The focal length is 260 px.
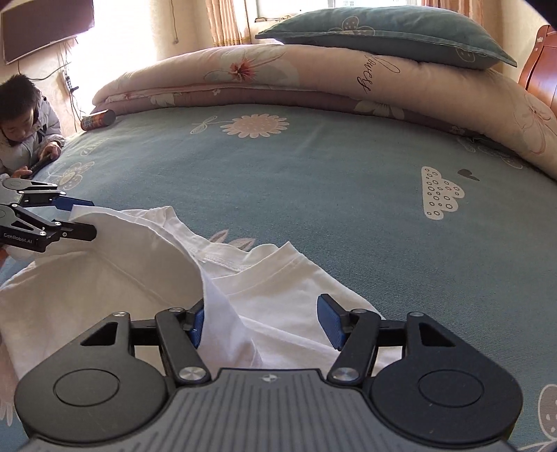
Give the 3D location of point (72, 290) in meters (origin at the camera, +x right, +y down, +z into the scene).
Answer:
(-0.198, 0.051, 0.201)

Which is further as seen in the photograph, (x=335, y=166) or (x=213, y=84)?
(x=213, y=84)

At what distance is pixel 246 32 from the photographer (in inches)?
69.22

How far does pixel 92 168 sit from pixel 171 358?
1.973ft

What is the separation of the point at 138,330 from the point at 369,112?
634 millimetres

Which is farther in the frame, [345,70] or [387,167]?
[345,70]

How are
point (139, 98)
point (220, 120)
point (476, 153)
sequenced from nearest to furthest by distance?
point (476, 153), point (220, 120), point (139, 98)

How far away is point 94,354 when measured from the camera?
5.5 cm

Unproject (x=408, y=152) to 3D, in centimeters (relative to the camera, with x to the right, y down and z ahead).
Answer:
(23.6, -14.6, 37.9)

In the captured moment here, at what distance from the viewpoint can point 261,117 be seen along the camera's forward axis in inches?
21.78

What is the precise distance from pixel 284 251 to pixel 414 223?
0.152 m

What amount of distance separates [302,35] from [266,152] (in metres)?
0.451

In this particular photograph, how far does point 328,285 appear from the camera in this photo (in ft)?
0.669

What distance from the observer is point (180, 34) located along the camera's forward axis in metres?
1.764

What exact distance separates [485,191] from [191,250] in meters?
0.417

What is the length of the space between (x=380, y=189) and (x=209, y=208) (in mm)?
215

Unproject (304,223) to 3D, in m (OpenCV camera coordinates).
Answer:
(0.036, -0.016, 0.270)

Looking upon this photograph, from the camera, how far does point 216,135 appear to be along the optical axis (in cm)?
49.3

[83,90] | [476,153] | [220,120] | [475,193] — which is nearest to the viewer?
[475,193]

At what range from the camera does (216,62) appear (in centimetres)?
60.4

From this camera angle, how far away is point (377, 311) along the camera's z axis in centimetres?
18.3

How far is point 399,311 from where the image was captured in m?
0.184

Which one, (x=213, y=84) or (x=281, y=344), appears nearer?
(x=281, y=344)
